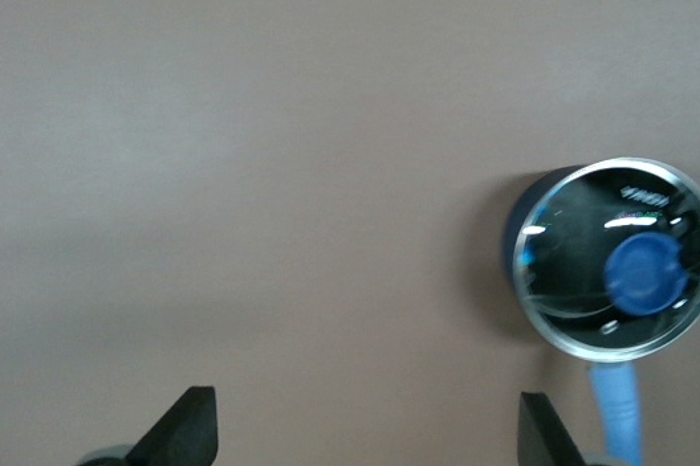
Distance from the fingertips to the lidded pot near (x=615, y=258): 28.5 cm.
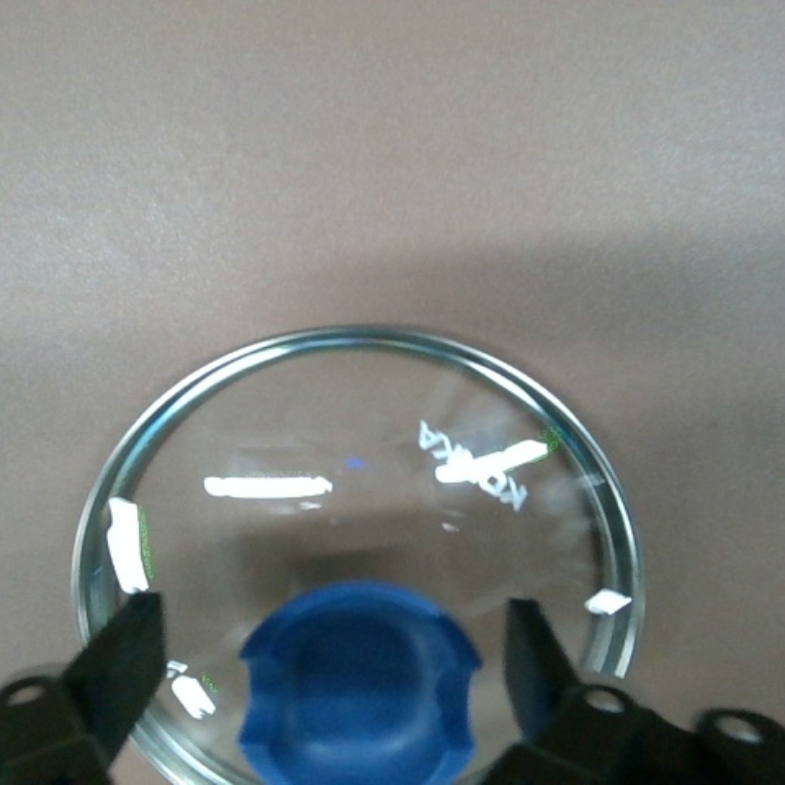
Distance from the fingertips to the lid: 4.6 cm.
